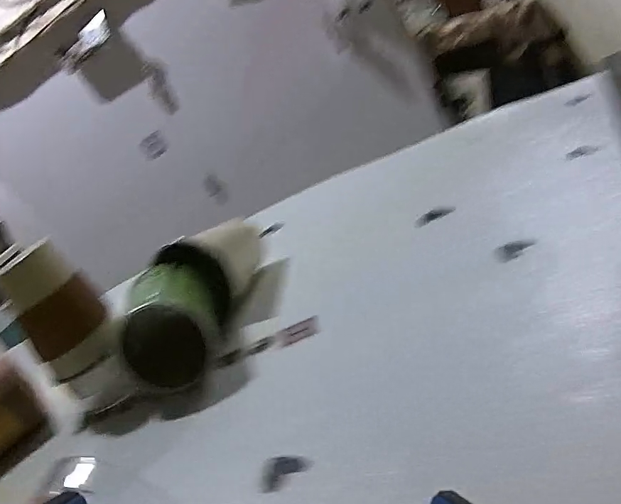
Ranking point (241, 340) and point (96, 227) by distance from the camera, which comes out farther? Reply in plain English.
Point (96, 227), by depth.

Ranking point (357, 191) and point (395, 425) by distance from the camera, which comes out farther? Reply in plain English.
Point (357, 191), by depth.

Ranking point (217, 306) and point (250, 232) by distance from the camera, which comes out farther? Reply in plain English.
Point (250, 232), by depth.

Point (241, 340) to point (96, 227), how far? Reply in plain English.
Estimated: 102.6 cm.

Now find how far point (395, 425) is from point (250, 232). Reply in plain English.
I'd say 29.6 cm.

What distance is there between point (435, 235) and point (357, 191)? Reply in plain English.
~19.8 cm

